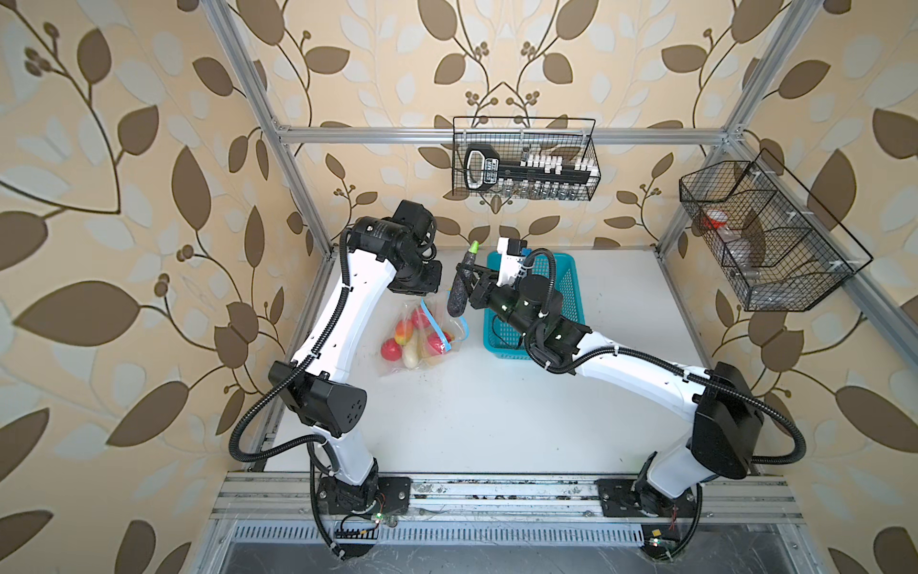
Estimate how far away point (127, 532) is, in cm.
55.8
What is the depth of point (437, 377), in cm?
93.1
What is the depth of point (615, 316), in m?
1.053
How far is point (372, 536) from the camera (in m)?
0.736
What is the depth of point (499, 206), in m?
1.126
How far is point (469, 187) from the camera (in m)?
0.892
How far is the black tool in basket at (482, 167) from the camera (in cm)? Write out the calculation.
Real size ~ 11.6 cm
Opposite edges: (482, 143), (482, 191)
Size in pixels = 191 - 143 = 48 px
Focal length ~ 350 px
Distance = focal length * real size / size in pixels = 350 * 11.6 / 48 = 84.6 cm
